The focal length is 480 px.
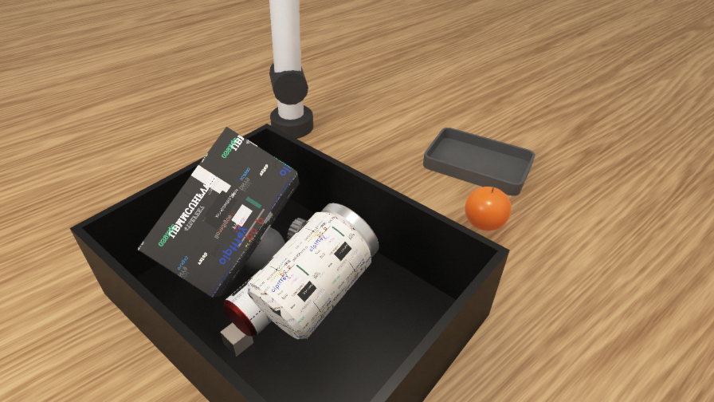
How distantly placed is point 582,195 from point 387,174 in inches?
12.78

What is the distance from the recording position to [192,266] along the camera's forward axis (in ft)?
1.74

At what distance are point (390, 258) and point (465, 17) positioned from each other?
0.99 m

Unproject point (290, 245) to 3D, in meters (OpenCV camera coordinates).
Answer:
(-0.069, 0.046, 0.491)

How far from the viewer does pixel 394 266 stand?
66.4 centimetres

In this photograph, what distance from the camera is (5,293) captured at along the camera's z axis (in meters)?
0.62

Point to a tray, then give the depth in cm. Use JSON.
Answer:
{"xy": [479, 160], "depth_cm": 85.4}

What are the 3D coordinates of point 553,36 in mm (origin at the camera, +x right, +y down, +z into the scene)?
(535, -448, 1298)

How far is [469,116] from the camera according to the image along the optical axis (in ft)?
3.19

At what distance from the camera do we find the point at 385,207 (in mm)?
621

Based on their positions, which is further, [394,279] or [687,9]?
[687,9]

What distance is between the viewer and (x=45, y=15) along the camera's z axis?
137.0cm

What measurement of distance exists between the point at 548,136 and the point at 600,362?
487 millimetres

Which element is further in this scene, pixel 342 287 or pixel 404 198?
pixel 404 198

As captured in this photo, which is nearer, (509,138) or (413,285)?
(413,285)

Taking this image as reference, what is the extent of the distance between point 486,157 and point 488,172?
0.04m

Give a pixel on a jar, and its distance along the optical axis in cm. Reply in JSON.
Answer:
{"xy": [314, 269], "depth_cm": 46.9}

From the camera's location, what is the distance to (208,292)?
52.8 centimetres

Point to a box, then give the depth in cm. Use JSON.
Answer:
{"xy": [221, 214], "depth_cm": 54.3}

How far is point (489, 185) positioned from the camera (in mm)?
794

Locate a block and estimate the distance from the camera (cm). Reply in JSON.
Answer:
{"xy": [235, 339], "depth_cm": 54.4}
